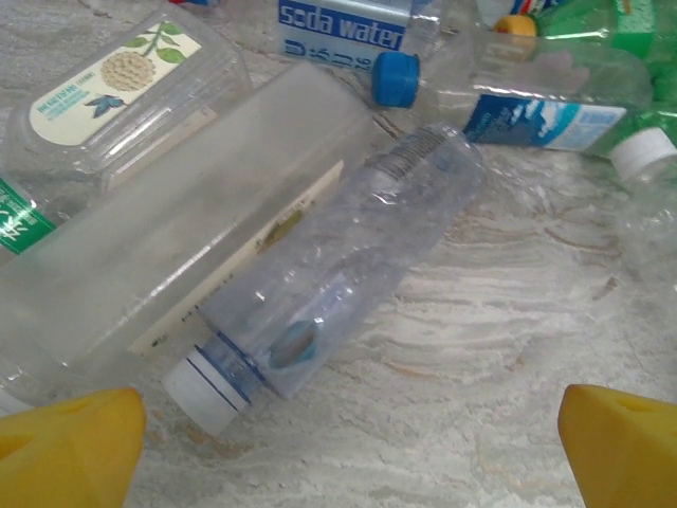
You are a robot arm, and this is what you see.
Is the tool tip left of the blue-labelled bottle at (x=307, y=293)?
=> No
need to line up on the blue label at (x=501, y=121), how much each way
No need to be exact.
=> Right 0.09 metres, up 0.04 metres
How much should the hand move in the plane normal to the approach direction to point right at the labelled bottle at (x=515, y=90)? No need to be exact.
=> Right 0.09 metres, up 0.06 metres
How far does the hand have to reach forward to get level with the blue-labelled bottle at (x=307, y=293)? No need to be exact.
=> Around 0.08 metres
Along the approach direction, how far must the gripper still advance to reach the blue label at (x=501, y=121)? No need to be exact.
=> Around 0.18 metres
